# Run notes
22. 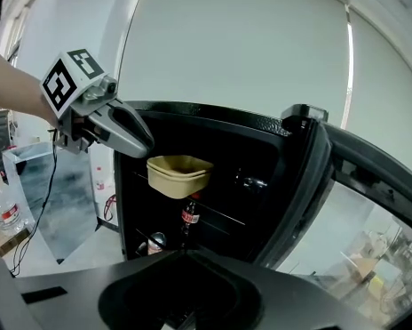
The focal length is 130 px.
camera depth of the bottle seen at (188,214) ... 39.5 centimeters.
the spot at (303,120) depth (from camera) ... 13.1 centimeters.
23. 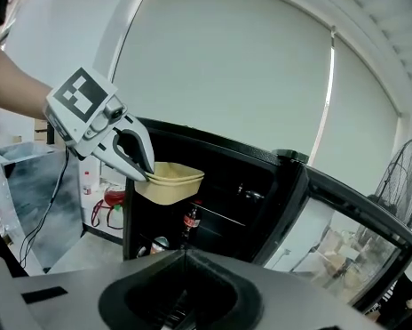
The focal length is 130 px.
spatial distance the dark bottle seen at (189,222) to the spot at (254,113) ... 92.9 centimeters.
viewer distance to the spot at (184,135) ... 29.3 centimeters.
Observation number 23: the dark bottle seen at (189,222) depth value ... 45.0 centimeters.
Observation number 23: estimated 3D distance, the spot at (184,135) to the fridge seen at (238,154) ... 12.1 centimeters.
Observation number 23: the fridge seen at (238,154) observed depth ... 27.2 centimeters.
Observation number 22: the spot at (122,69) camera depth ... 89.1 centimeters.
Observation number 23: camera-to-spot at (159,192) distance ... 22.9 centimeters.
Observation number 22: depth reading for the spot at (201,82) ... 87.2 centimeters.
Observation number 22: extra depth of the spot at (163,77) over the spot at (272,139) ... 70.9 centimeters.
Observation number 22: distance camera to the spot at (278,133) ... 16.8 centimeters.
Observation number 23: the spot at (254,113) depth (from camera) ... 101.2 centimeters.
